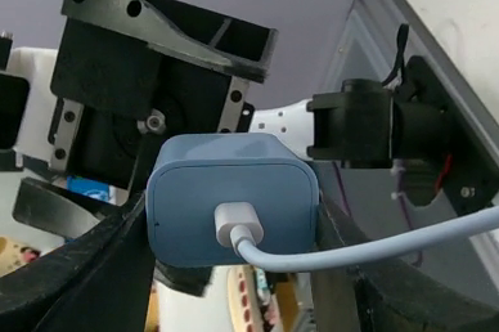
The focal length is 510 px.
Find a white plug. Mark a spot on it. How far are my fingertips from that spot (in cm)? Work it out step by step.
Where the fingertips would meet: at (233, 199), depth ≈ 14.9 cm
White plug: at (237, 219), depth ≈ 11.8 cm
Forward = object depth - fingertip depth = 11.8 - 14.9 = -3.1 cm
Right of the fingertips ≈ 0.2 cm
Down from the fingertips ≈ 0.1 cm
Distance = sqrt(forward^2 + right^2 + down^2) = sqrt((-3.1)^2 + 0.2^2 + 0.1^2) = 3.1 cm
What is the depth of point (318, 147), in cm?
51.0
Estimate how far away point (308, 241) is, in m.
0.13
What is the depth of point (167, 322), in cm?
235.9
